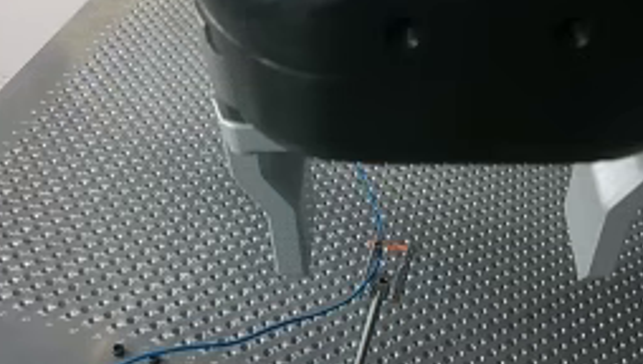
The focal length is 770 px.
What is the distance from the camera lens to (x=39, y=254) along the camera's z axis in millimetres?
722

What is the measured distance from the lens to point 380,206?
84.0 centimetres

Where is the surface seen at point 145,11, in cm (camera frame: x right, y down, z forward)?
(-23.4, -22.8, 107.4)

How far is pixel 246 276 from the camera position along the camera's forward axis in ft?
2.409

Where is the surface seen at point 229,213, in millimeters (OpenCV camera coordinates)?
(-94, 33, 798)

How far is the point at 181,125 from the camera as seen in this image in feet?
2.938

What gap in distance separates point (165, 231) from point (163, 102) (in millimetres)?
214

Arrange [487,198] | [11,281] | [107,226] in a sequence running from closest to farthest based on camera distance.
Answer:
[11,281] < [107,226] < [487,198]

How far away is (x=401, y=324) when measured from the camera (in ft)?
2.341

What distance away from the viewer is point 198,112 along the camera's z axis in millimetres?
920

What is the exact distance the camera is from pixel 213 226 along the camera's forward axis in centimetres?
78.0

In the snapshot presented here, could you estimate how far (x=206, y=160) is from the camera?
0.855 metres

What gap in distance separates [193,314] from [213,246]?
0.088 metres

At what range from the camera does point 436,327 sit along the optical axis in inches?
28.26

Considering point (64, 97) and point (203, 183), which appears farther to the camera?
point (64, 97)

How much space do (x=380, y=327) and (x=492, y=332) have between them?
0.359ft

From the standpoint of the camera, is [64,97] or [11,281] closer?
[11,281]

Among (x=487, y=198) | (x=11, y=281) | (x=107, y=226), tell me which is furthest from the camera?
(x=487, y=198)

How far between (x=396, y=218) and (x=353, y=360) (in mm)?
199

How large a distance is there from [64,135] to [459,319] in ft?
1.515

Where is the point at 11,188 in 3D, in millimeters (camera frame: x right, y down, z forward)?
(-301, 7, 781)

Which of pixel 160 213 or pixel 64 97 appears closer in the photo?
pixel 160 213

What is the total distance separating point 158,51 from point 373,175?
1.087 feet
